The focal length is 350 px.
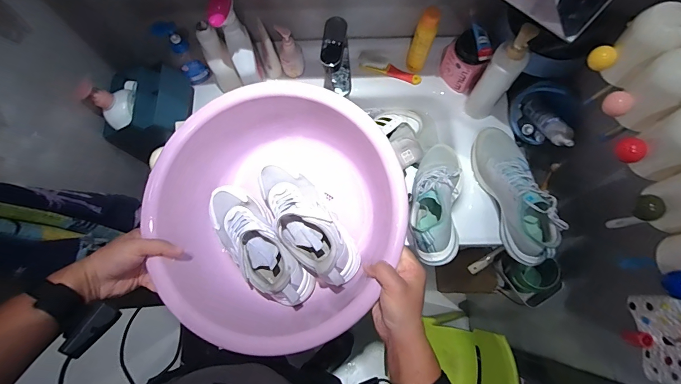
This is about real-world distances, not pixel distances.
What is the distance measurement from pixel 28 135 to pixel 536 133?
39.50 inches

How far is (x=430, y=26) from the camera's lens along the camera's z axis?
72.2 cm

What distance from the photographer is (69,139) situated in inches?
26.83

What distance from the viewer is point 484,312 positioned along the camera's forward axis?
1497mm

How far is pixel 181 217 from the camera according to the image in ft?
1.88

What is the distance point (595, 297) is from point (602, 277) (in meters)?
0.06

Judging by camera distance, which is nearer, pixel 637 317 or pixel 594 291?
pixel 637 317

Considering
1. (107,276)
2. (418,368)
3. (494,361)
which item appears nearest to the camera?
(418,368)

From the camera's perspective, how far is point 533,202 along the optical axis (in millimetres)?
652

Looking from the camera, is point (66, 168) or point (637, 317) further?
point (66, 168)

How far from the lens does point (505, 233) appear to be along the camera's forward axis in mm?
726

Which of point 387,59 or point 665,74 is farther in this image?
point 387,59

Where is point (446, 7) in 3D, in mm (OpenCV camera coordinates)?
(239, -415, 781)

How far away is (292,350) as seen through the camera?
0.47m

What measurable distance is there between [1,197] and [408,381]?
57.6 cm

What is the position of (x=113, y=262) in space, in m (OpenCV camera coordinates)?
(-0.314, 0.097, 0.479)

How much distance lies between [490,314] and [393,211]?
123.5cm

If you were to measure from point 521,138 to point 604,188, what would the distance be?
193mm

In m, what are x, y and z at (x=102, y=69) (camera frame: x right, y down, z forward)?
(-0.527, -0.271, 0.769)

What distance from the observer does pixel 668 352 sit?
18.79 inches

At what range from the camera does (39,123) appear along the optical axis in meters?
0.60

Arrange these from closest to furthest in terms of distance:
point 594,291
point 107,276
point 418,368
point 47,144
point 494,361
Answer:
point 418,368 → point 107,276 → point 47,144 → point 594,291 → point 494,361

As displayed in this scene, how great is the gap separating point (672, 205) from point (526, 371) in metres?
1.24
